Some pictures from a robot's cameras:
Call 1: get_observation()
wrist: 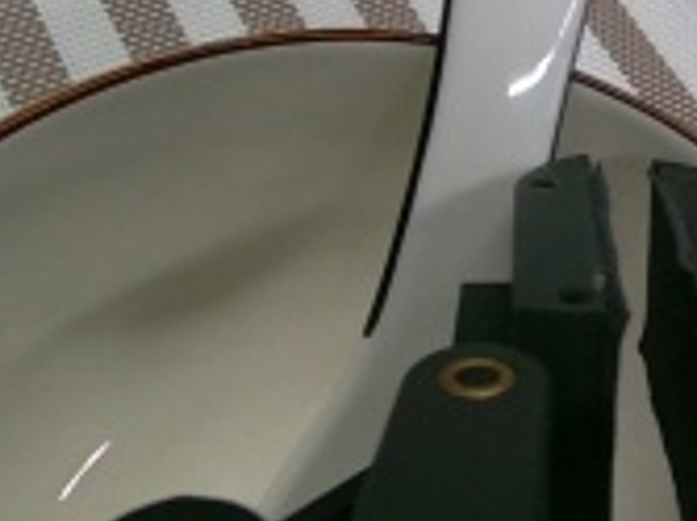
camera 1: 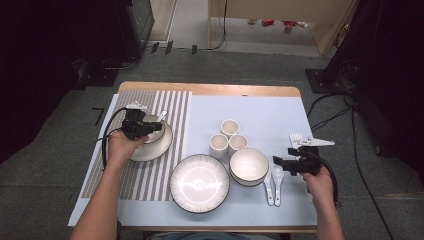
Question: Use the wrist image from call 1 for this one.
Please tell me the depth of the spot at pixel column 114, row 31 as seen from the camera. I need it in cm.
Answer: 18.6 cm

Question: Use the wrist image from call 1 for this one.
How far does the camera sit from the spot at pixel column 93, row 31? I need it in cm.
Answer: 18.5 cm

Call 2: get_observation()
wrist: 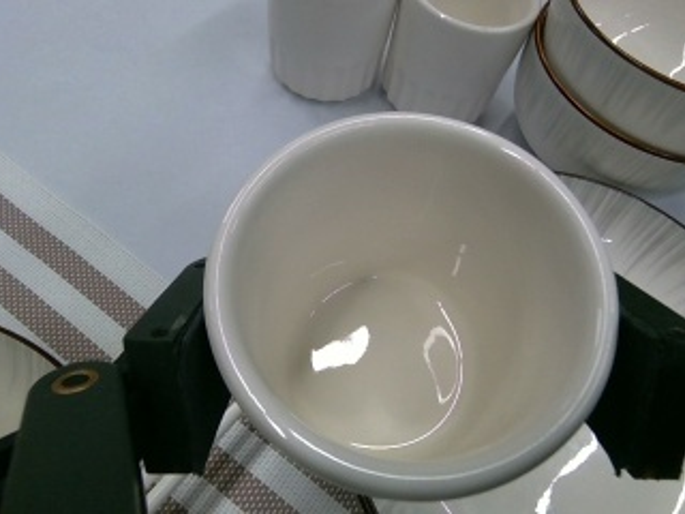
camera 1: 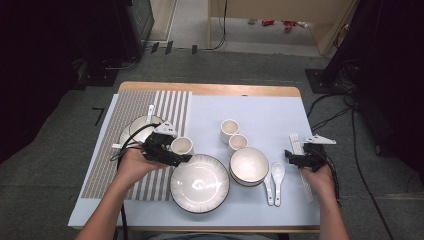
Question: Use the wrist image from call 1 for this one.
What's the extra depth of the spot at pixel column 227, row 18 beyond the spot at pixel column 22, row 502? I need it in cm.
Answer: 6.3 cm

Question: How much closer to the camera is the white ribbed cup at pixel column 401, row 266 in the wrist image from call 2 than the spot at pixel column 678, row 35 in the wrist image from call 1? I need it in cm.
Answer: 7.8 cm

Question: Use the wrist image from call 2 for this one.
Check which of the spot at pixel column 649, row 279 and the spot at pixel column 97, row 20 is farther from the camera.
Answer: the spot at pixel column 97, row 20

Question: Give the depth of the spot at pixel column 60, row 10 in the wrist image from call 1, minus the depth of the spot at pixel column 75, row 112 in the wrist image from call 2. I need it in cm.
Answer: -4.8 cm

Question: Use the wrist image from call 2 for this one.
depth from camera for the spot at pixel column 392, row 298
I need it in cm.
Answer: 11.7 cm

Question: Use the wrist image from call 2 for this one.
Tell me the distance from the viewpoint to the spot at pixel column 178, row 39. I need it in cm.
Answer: 26.5 cm

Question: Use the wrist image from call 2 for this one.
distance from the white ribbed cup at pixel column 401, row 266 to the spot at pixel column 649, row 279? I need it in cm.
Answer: 15.4 cm

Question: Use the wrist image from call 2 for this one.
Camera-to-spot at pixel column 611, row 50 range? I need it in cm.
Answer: 16.8 cm

